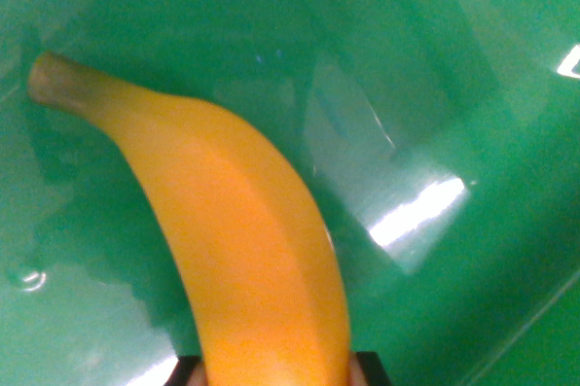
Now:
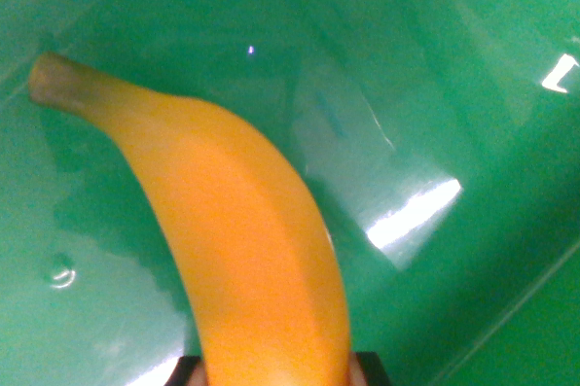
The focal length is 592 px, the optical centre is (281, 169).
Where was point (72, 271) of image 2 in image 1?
[42, 274]
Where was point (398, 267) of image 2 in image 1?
[405, 268]
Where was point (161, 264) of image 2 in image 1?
[144, 265]
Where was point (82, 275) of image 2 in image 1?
[53, 278]
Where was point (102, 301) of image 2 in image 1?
[78, 307]
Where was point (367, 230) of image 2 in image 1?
[370, 229]
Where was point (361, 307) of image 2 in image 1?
[367, 313]
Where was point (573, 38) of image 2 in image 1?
out of view
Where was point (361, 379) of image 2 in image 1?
on the gripper
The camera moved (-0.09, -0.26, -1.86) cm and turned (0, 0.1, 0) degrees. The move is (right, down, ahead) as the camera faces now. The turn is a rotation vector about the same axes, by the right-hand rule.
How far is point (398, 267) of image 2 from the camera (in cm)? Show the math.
Match in image 1: (405, 268)
Lens distortion: small
Corrected for the turn = (405, 268) rotated by (0, -0.1, 0) degrees = (404, 268)
Parallax in x = 404 - 398 = 6 px, too small to triangulate
Estimated depth ≈ 19.2 cm
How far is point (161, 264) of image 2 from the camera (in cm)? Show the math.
Match in image 1: (144, 265)
Lens distortion: small
Corrected for the turn = (144, 265) rotated by (0, -0.1, 0) degrees = (143, 265)
Parallax in x = 143 - 161 = -18 px
Pixels from centre = 143 - 281 = -138 px
Depth = (focal length × move right - pixels from centre × move ahead) / parallax = (592 × (-0.09) - (-138) × (-1.86)) / (-18) = (-53.28 - 256.68) / (-18) = -309.96 / (-18) = 17.2 cm
